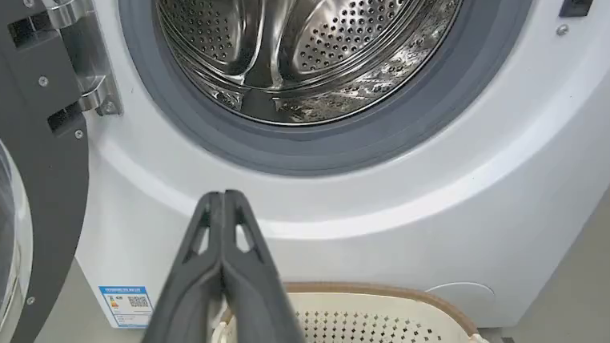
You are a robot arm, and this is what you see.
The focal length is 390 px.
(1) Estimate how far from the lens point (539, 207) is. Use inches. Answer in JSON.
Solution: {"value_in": 18.5}
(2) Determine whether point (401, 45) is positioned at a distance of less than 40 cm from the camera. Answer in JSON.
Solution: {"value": false}
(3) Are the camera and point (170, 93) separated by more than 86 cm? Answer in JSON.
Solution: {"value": false}
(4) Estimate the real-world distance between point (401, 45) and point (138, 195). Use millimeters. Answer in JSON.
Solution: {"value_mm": 509}
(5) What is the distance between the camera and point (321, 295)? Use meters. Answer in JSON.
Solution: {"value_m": 0.528}
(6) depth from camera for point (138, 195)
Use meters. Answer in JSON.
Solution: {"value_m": 0.414}
